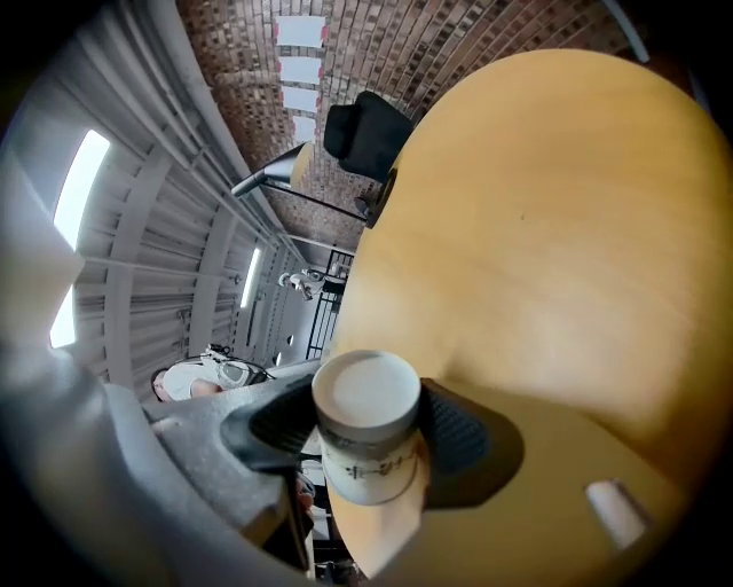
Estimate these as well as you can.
range to the cup at pixel (363, 401) = 7 cm.
the surface at (504, 249) depth estimate = 9 cm.
farther from lens, the surface at (471, 417) or the surface at (286, 318) = The surface at (286, 318).
camera-nearest of the surface at (449, 165) and the surface at (335, 346) = The surface at (449, 165).
the surface at (263, 350) depth estimate = 467 cm.
the surface at (456, 336) depth = 12 cm.
est. distance the cup at pixel (363, 401) to the surface at (471, 417) = 5 cm.
